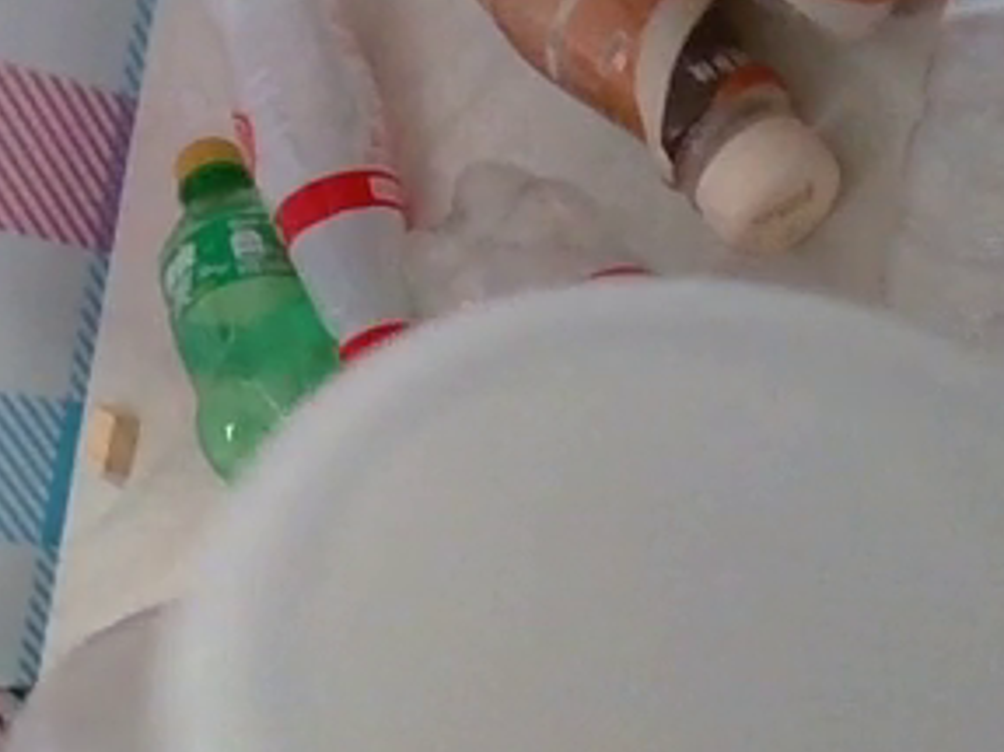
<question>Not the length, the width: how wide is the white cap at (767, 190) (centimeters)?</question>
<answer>Best guess: 3.1 cm.</answer>
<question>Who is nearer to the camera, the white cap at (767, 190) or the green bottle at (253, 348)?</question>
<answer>The white cap is closer.</answer>
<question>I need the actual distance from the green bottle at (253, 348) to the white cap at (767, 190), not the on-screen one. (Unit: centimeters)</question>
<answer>My estimate is 20.9 cm.</answer>
